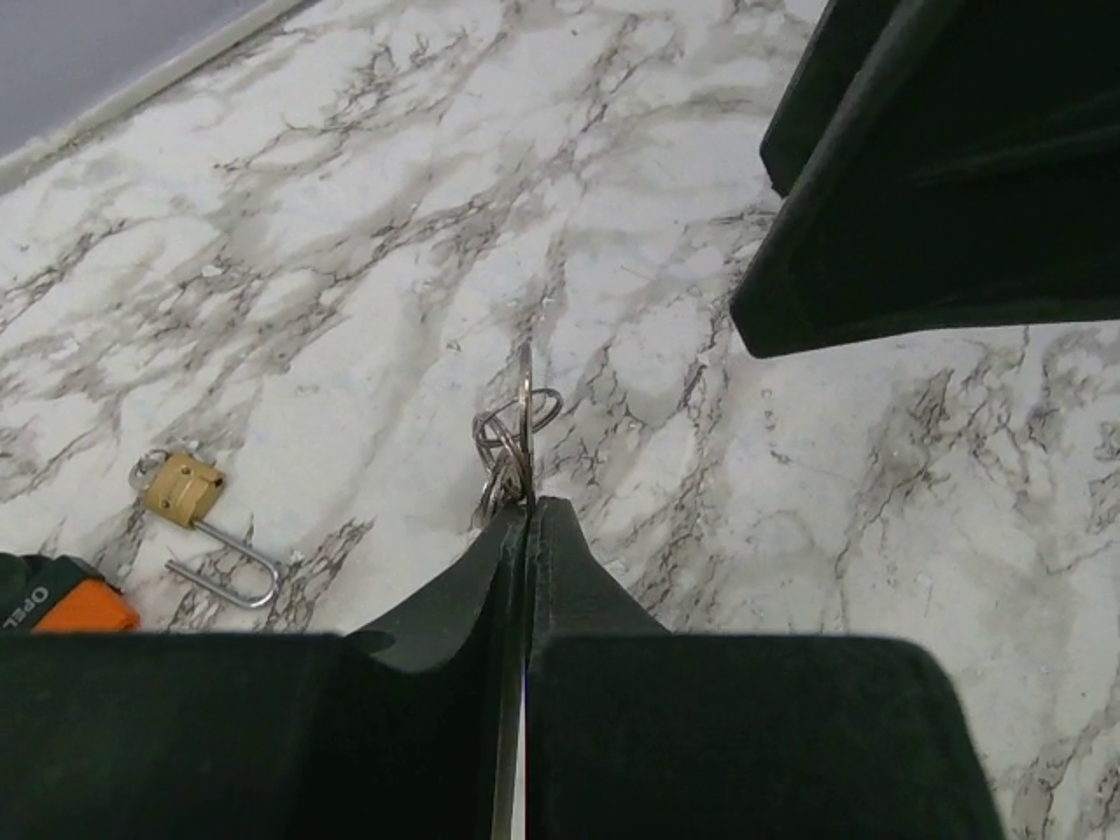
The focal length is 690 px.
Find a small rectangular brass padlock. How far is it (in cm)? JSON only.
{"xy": [188, 485], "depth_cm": 31.8}
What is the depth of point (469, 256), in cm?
39.4
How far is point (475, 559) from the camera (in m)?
0.10
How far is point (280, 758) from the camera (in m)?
0.03
